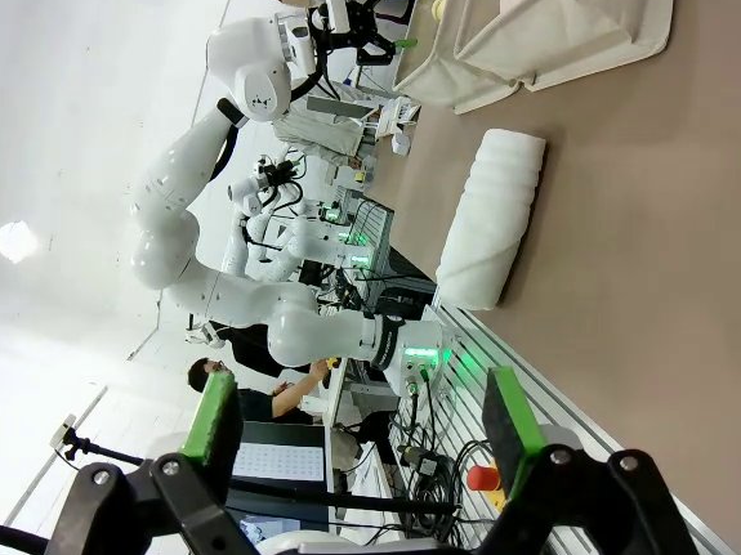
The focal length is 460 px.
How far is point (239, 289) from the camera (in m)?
0.967
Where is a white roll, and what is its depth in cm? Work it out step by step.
Location: (492, 215)
Edges: (462, 308), (520, 133)
Apparent size = √((520 − 462)² + (308 − 133)²) = 184 px
True size ≈ 21.3 cm
Distance from the camera = focal length × true size / apparent size = 460 × 21.3 / 184 = 53.2 cm
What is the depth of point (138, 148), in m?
4.746
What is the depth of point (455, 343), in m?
0.991
